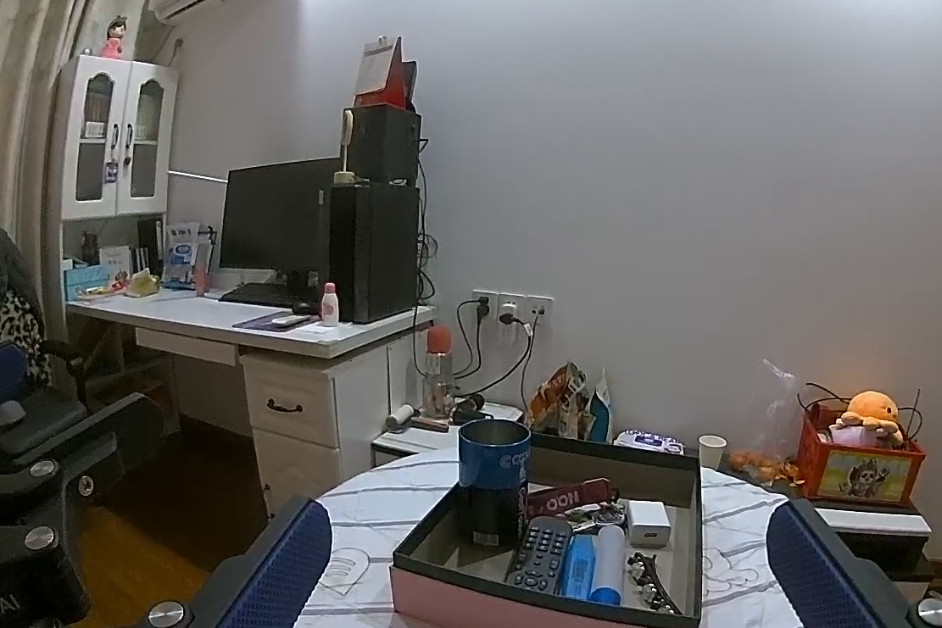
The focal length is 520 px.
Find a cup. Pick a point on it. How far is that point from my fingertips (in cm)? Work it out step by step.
Where the fingertips would meet: pixel (551, 497), depth ≈ 12.9 cm
Cup: pixel (492, 449), depth ≈ 43.4 cm
Forward = object depth − fingertip depth = 43.4 − 12.9 = 30.5 cm
Right of the fingertips ≈ -4.7 cm
Down from the fingertips ≈ 4.4 cm
Total distance = √(forward² + right² + down²) = √(30.5² + (-4.7)² + 4.4²) = 31.2 cm
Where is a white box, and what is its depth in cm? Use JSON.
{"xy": [647, 518], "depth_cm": 49.9}
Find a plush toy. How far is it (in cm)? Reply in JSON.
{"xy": [873, 411], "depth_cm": 117.4}
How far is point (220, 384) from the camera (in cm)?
195.7
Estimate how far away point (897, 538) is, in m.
1.049
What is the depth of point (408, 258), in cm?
145.4
